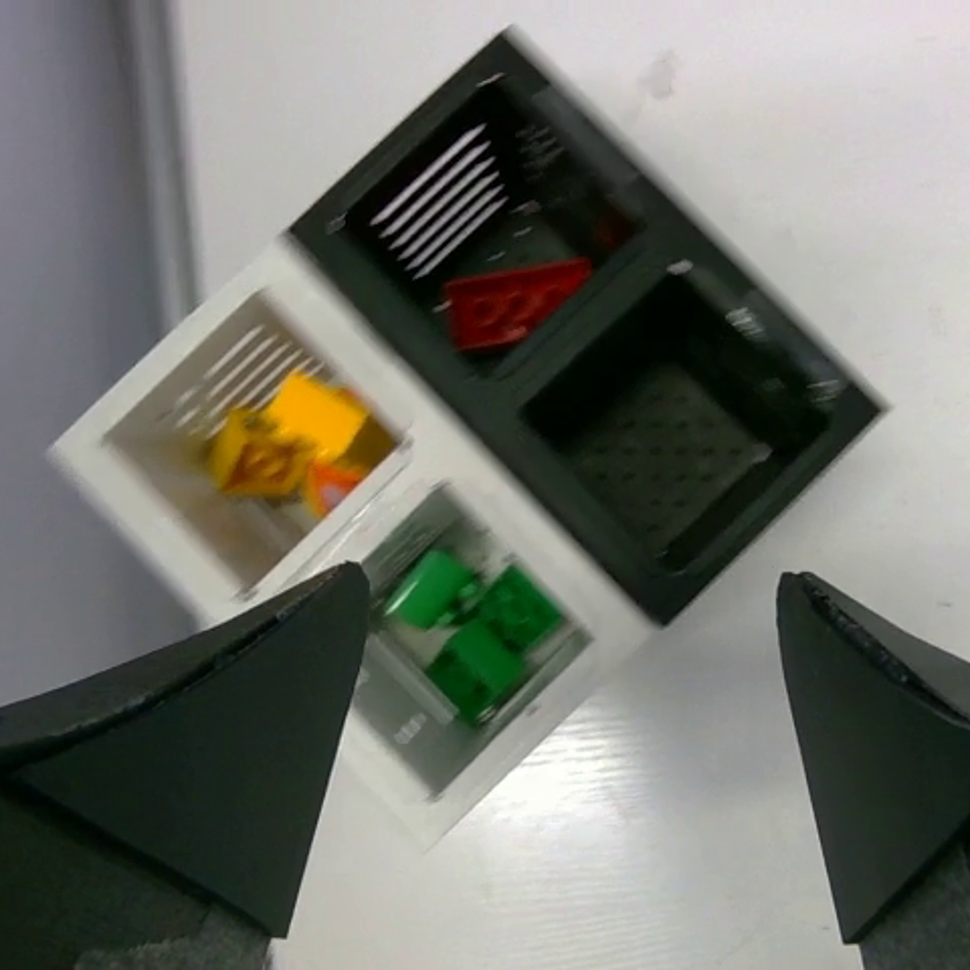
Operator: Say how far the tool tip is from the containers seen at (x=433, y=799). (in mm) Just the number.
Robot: 148
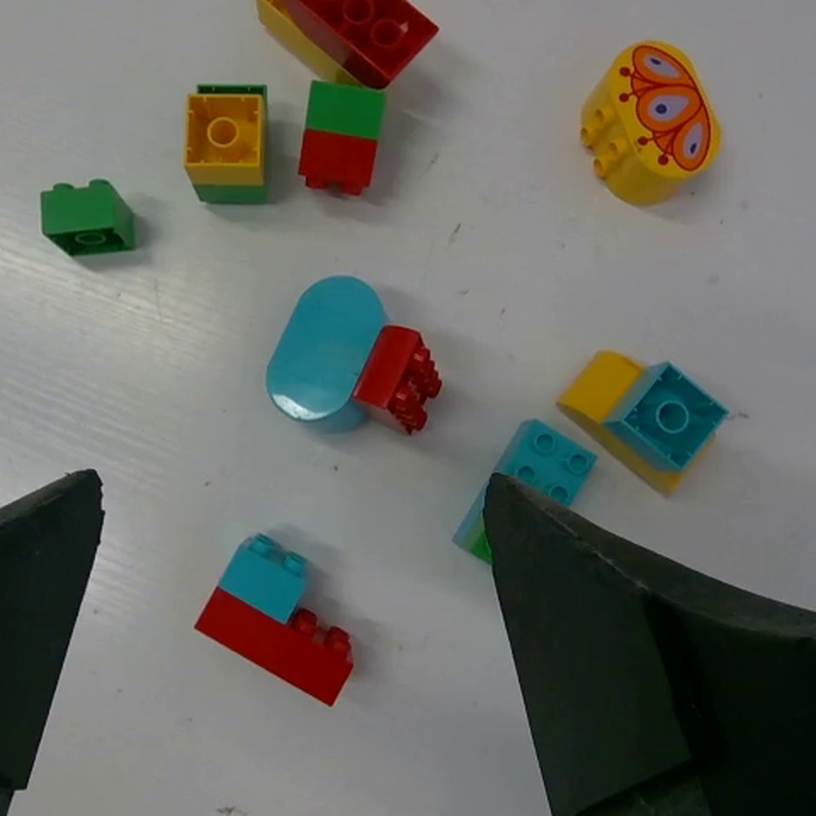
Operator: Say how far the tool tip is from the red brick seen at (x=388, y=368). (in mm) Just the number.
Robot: 114
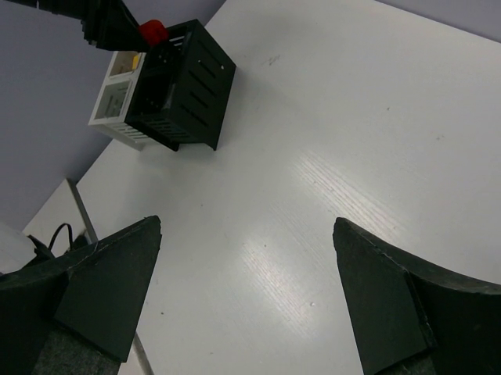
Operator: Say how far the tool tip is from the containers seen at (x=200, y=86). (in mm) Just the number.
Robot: 435
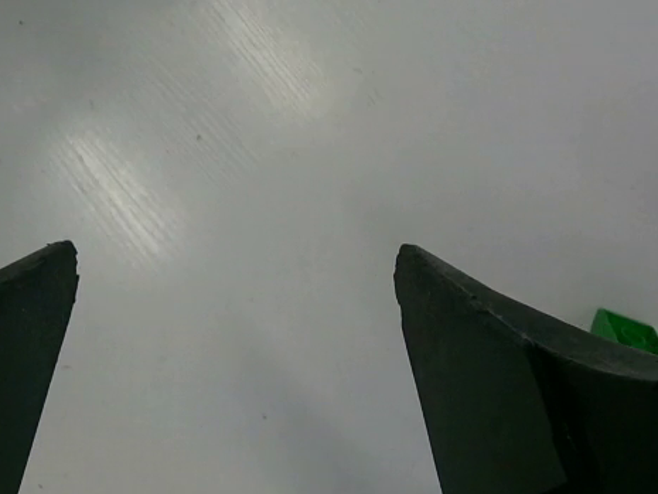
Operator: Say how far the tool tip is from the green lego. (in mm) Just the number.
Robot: 285
